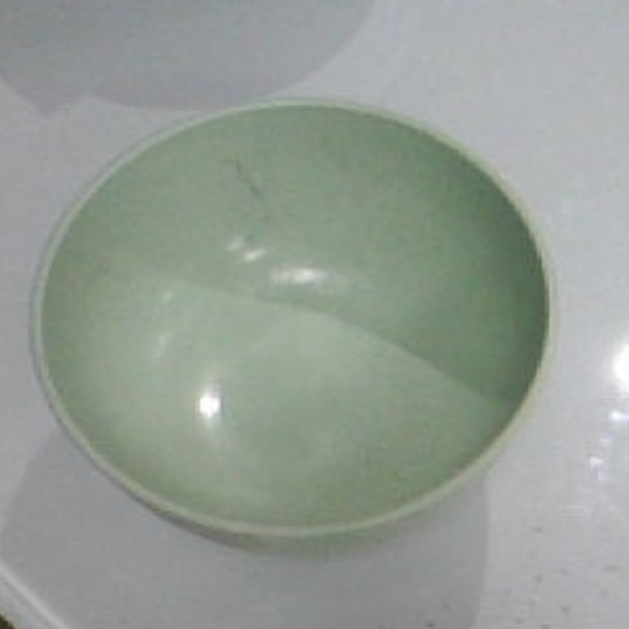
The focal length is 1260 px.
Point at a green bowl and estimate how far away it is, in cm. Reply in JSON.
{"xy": [293, 317], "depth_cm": 38.9}
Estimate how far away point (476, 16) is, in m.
0.454
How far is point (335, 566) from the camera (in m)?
0.358
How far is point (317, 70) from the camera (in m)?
0.440
